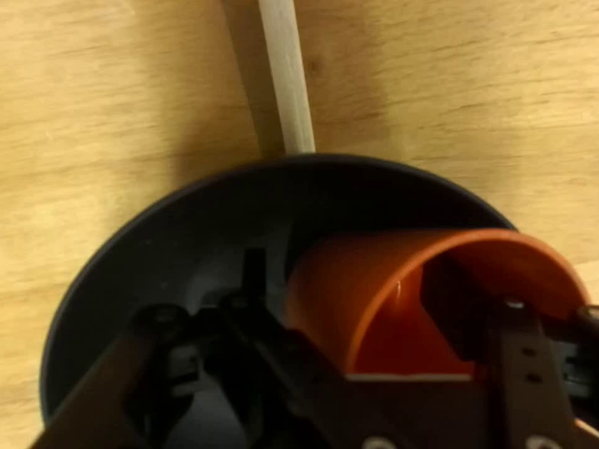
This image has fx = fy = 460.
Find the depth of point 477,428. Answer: 0.085 meters
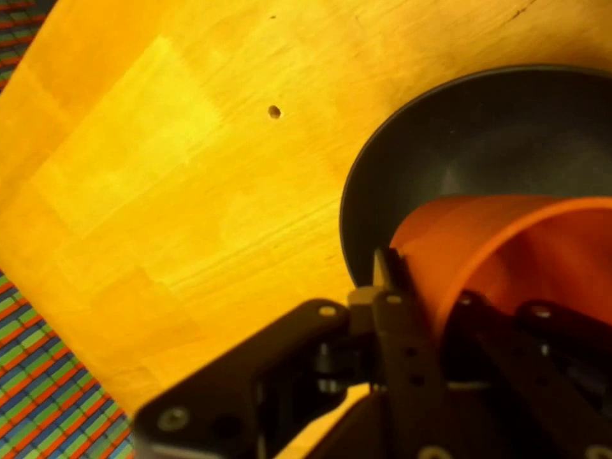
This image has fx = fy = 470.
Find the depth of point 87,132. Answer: 0.411 meters
